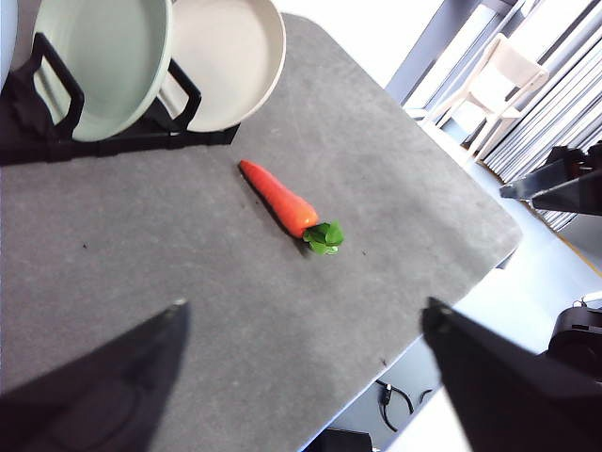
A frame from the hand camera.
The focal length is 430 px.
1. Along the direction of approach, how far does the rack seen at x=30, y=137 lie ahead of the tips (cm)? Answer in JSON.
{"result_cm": 31.6}
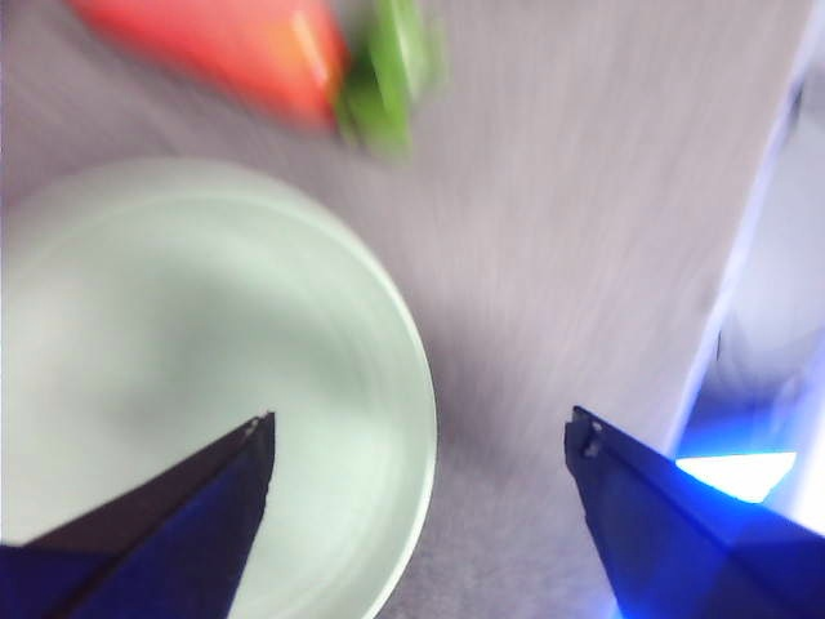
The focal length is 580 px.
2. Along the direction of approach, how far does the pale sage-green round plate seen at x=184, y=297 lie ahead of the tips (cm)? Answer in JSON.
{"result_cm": 12.1}
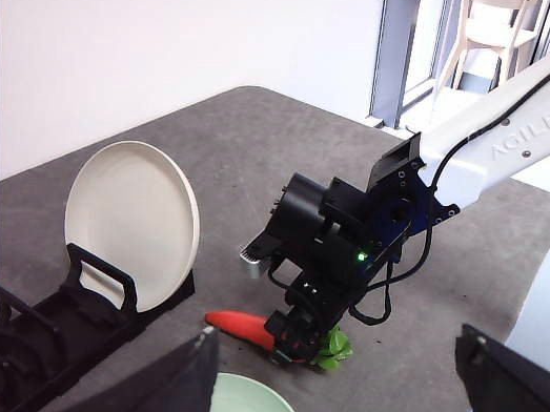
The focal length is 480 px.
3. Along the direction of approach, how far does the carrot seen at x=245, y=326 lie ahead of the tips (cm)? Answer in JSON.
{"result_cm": 37.3}
